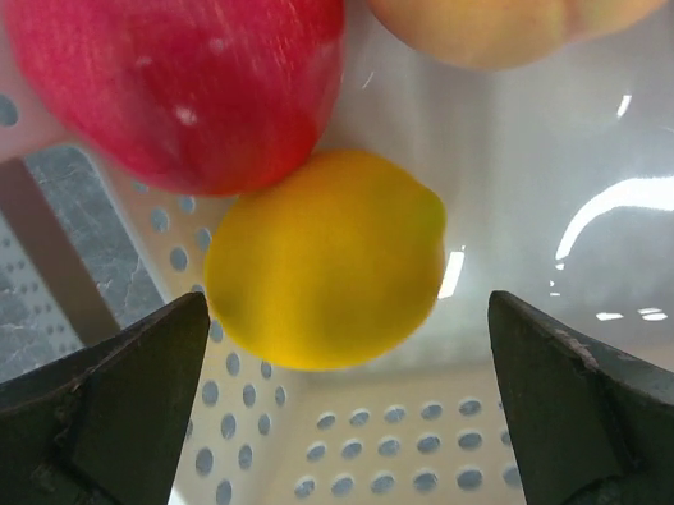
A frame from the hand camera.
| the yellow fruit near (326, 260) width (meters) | 0.073 |
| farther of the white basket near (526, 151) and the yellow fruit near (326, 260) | white basket |
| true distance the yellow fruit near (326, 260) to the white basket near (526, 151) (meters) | 0.078 |
